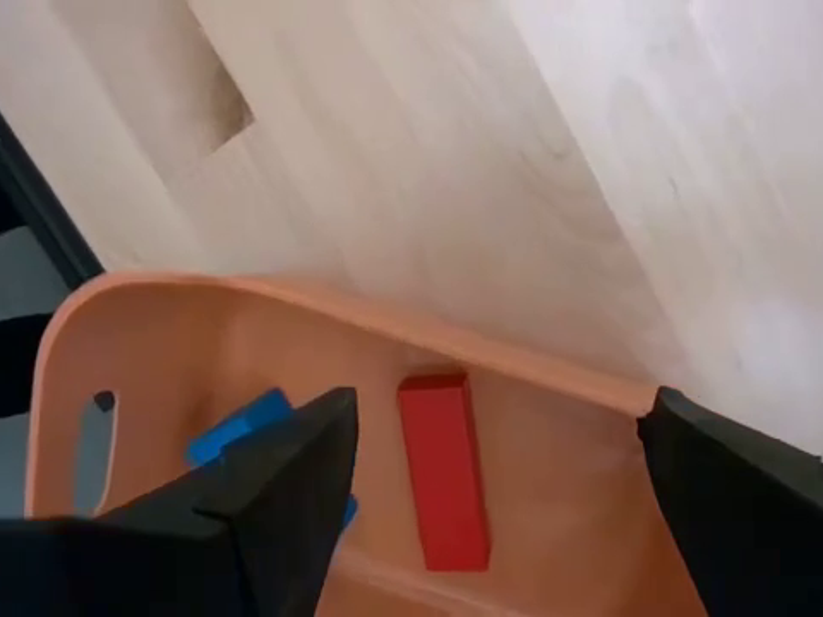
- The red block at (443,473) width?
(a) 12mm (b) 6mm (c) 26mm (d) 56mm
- (c) 26mm
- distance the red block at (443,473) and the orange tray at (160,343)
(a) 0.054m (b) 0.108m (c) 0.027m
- (b) 0.108m
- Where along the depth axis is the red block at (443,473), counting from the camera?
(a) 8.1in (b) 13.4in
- (a) 8.1in
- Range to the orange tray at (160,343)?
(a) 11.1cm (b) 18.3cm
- (b) 18.3cm
